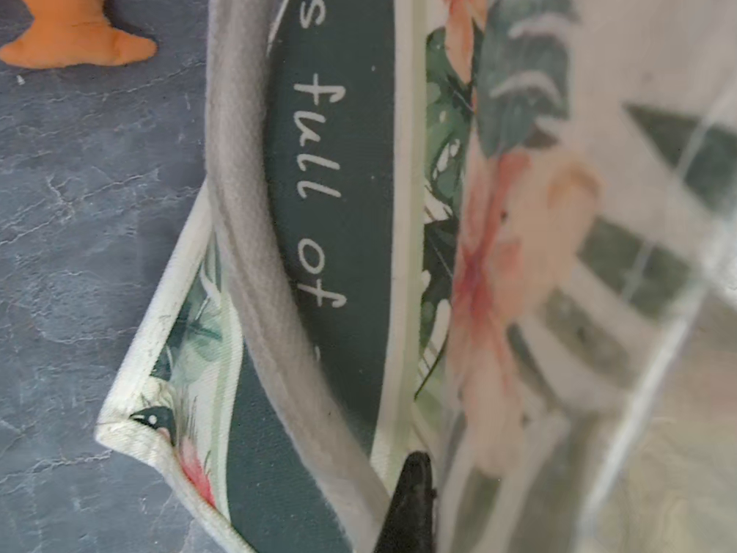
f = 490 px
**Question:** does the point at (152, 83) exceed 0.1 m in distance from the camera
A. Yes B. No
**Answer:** A

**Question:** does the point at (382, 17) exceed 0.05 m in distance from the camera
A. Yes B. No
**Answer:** A

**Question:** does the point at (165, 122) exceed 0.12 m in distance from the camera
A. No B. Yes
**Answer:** B

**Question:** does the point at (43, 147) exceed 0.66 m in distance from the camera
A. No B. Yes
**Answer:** A

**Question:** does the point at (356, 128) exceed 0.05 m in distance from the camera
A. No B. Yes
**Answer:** B

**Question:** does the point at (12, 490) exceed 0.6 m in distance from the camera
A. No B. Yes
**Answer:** A

